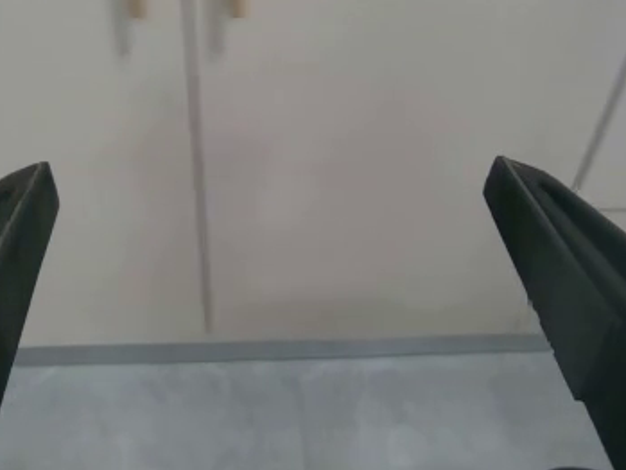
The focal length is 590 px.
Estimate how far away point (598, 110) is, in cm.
57.6
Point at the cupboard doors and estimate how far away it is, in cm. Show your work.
Position in the image: (379, 108)
Edges: (203, 105), (601, 105)
Size in pixels = 601 − 203 = 398 px
Actual size ≈ 39.4 cm
Depth = focal length × actual size ÷ size in pixels = 590 × 39.4 ÷ 398 = 58.4 cm
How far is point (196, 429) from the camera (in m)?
0.799
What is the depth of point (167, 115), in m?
0.565
